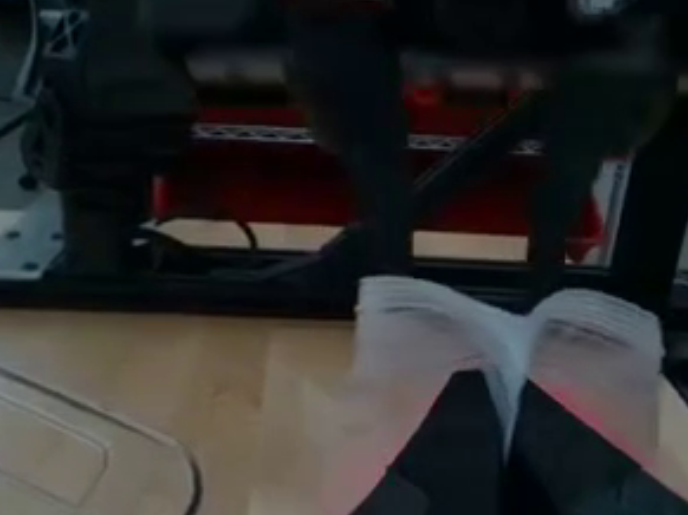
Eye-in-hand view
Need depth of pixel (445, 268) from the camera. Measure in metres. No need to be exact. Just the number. 0.55
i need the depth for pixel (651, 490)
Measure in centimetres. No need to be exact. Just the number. 7
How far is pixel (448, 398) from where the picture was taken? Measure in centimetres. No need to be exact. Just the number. 9
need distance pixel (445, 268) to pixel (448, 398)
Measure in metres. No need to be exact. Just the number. 0.46
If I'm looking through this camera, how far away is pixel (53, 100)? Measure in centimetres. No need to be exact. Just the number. 47
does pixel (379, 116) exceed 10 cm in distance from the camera Yes.
